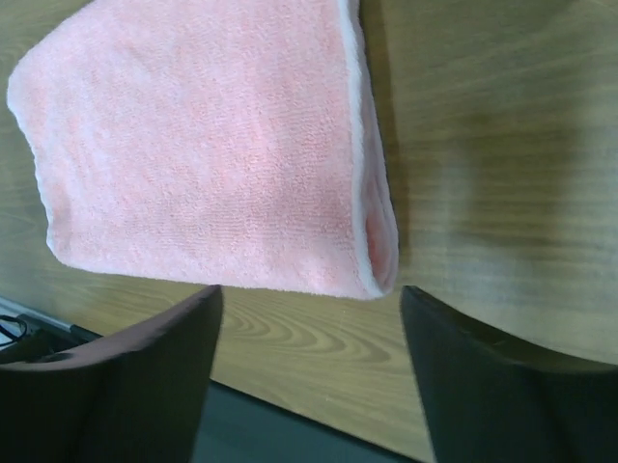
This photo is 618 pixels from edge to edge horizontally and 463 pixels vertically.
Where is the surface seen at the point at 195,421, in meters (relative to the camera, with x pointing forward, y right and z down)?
(0.113, -0.035, 0.057)

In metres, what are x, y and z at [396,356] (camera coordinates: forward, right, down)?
(0.223, 0.050, 0.073)

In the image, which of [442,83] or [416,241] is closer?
[442,83]

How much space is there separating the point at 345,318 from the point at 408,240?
2.78 inches

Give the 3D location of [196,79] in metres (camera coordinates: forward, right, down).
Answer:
(0.209, -0.064, -0.086)

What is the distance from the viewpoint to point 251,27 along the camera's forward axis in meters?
0.18

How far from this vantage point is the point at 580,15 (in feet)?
0.43

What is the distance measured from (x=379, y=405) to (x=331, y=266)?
122mm

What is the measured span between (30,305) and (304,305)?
0.53 metres

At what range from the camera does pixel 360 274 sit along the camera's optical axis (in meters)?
0.17

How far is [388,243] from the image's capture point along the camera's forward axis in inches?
7.21

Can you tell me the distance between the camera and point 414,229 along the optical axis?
0.19m

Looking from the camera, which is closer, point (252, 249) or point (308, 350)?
point (252, 249)

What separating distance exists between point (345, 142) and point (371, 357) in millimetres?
138

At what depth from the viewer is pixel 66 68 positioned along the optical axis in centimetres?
28.2

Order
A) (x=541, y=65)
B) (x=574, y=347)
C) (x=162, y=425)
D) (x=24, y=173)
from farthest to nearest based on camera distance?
(x=24, y=173)
(x=574, y=347)
(x=541, y=65)
(x=162, y=425)

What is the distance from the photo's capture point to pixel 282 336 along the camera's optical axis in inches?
10.70

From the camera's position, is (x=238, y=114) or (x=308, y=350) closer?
(x=238, y=114)

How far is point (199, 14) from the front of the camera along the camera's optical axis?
7.60 inches

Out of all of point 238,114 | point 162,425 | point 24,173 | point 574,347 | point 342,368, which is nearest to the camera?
point 162,425

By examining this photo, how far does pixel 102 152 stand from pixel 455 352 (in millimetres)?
291

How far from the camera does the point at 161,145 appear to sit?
0.24 metres

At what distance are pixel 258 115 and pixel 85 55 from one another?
0.539 ft
